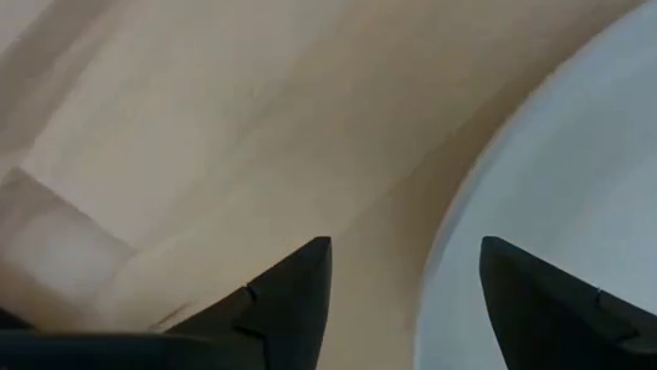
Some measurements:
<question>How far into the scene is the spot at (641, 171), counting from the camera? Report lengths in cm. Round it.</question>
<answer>12cm</answer>
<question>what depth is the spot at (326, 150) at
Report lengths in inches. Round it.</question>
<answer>5in</answer>
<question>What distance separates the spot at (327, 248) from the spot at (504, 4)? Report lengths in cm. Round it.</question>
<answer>8cm</answer>
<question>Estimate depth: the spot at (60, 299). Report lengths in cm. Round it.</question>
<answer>14cm</answer>
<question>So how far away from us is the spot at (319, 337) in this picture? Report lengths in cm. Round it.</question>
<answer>9cm</answer>
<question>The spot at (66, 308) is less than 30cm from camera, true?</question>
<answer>yes</answer>
